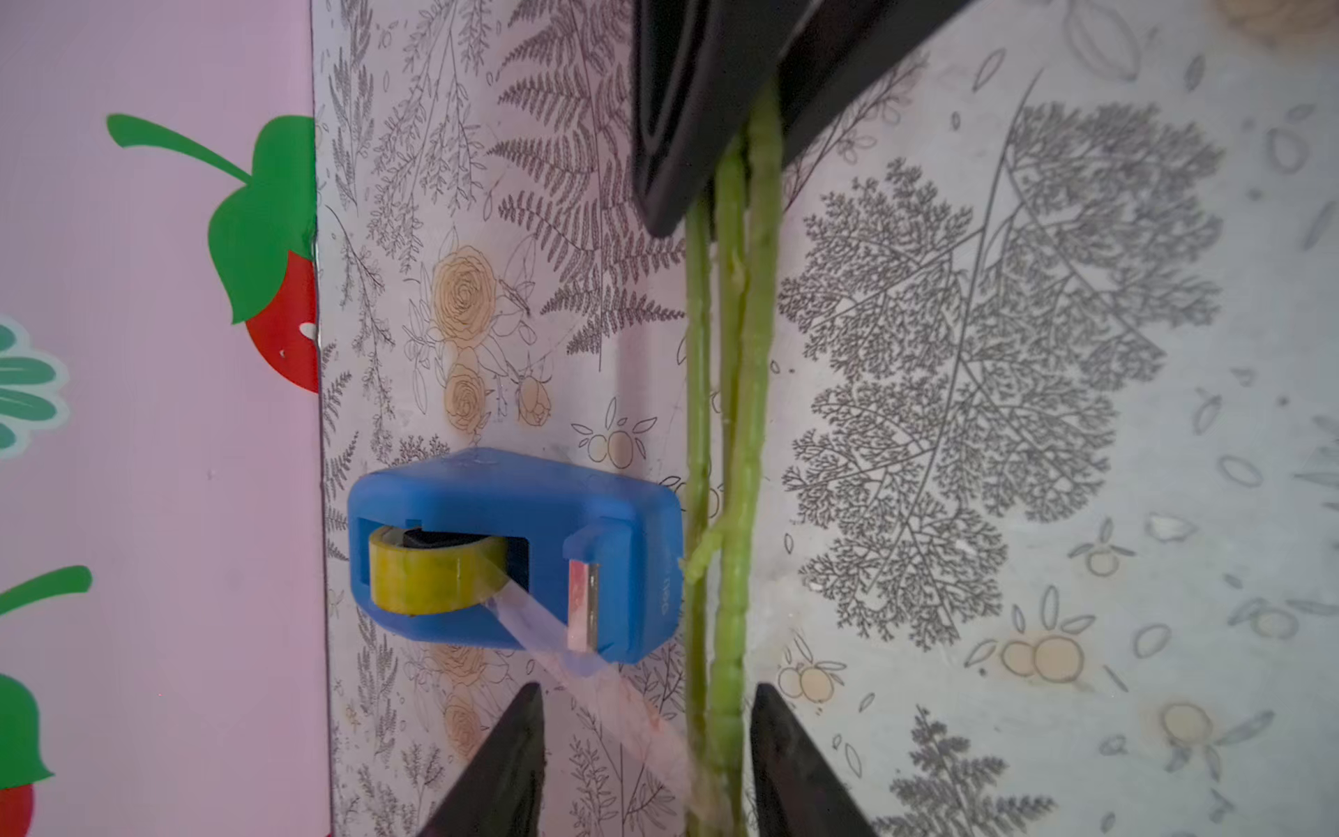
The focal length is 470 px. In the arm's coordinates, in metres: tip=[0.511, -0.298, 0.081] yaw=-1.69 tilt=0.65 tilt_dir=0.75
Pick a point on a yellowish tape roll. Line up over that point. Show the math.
Yellowish tape roll: pixel (439, 579)
Going straight down, the gripper lands at: (687, 663)
Error right in the image ≈ -0.073 m
Error up in the image ≈ 0.009 m
Image right, in the arm's axes = (cos(yaw), sin(yaw)) = (cos(-1.69), sin(-1.69)) = (-0.119, -0.993)
Image up, in the arm's axes = (-sin(yaw), cos(yaw)) = (0.993, -0.119)
Move = error right * image right + error up * image up = -0.073 * (-0.119, -0.993) + 0.009 * (0.993, -0.119) = (0.018, 0.071) m
New position = tip + move = (0.511, -0.298) + (0.018, 0.071) = (0.529, -0.227) m
Distance to move = sqrt(0.018^2 + 0.071^2) = 0.073 m
Lined up to begin with (within 0.02 m)? 0.073 >= 0.02, so no
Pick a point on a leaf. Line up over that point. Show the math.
Leaf: pixel (1099, 36)
Going straight down, the gripper lands at: (687, 663)
Error right in the image ≈ 0.075 m
Error up in the image ≈ 0.128 m
Image right, in the arm's axes = (cos(yaw), sin(yaw)) = (cos(-1.69), sin(-1.69)) = (-0.119, -0.993)
Image up, in the arm's axes = (-sin(yaw), cos(yaw)) = (0.993, -0.119)
Move = error right * image right + error up * image up = 0.075 * (-0.119, -0.993) + 0.128 * (0.993, -0.119) = (0.118, -0.090) m
New position = tip + move = (0.511, -0.298) + (0.118, -0.090) = (0.629, -0.388) m
Distance to move = sqrt(0.118^2 + (-0.090)^2) = 0.148 m
Lined up to begin with (within 0.02 m)? 0.148 >= 0.02, so no
